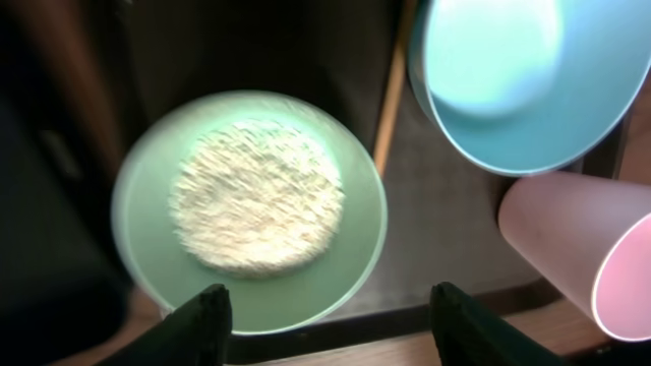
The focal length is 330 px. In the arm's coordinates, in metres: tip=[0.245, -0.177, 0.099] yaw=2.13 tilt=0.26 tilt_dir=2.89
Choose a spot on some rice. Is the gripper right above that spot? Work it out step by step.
Rice: pixel (256, 199)
Spot straight below the gripper: (293, 192)
Error right in the image ≈ -0.021 m
Error up in the image ≈ -0.003 m
Image right, in the arm's axes = (cos(yaw), sin(yaw)) = (cos(2.13), sin(2.13)) = (-0.531, 0.848)
Image up, in the arm's axes = (-sin(yaw), cos(yaw)) = (-0.848, -0.531)
Move = error right × image right + error up × image up = -0.021 × (-0.531, 0.848) + (-0.003) × (-0.848, -0.531) = (0.014, -0.016) m
Target = tip + move = (0.245, -0.177) + (0.014, -0.016) = (0.259, -0.193) m
Distance to move = √(0.014² + (-0.016)²) = 0.021 m
Lined up (within 0.02 m)? 0.021 ≥ 0.02, so no
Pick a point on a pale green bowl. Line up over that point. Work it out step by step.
Pale green bowl: pixel (281, 303)
Spot straight below the gripper: (293, 192)
Error right in the image ≈ -0.010 m
Error up in the image ≈ -0.052 m
Image right, in the arm's axes = (cos(yaw), sin(yaw)) = (cos(2.13), sin(2.13)) = (-0.531, 0.848)
Image up, in the arm's axes = (-sin(yaw), cos(yaw)) = (-0.848, -0.531)
Move = error right × image right + error up × image up = -0.010 × (-0.531, 0.848) + (-0.052) × (-0.848, -0.531) = (0.049, 0.019) m
Target = tip + move = (0.245, -0.177) + (0.049, 0.019) = (0.294, -0.158) m
Distance to move = √(0.049² + 0.019²) = 0.053 m
Lined up before moving (within 0.02 m)? 0.053 ≥ 0.02, so no
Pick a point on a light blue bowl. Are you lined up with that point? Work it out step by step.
Light blue bowl: pixel (523, 143)
Spot straight below the gripper: (293, 192)
Error right in the image ≈ 0.123 m
Error up in the image ≈ 0.032 m
Image right, in the arm's axes = (cos(yaw), sin(yaw)) = (cos(2.13), sin(2.13)) = (-0.531, 0.848)
Image up, in the arm's axes = (-sin(yaw), cos(yaw)) = (-0.848, -0.531)
Move = error right × image right + error up × image up = 0.123 × (-0.531, 0.848) + 0.032 × (-0.848, -0.531) = (-0.092, 0.087) m
Target = tip + move = (0.245, -0.177) + (-0.092, 0.087) = (0.153, -0.090) m
Distance to move = √((-0.092)² + 0.087²) = 0.127 m
Lined up (within 0.02 m)? 0.127 ≥ 0.02, so no
